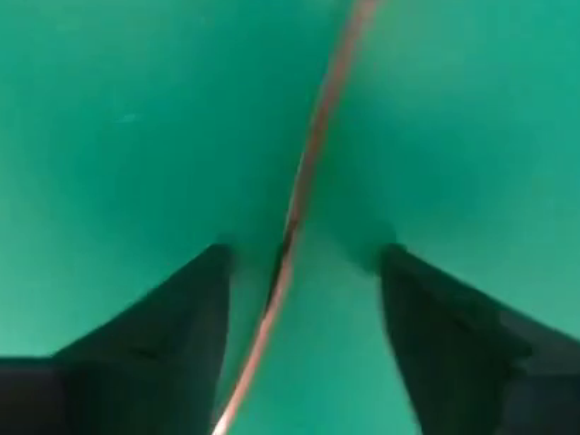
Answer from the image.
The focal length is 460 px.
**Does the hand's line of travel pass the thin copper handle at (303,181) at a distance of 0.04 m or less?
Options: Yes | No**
Yes

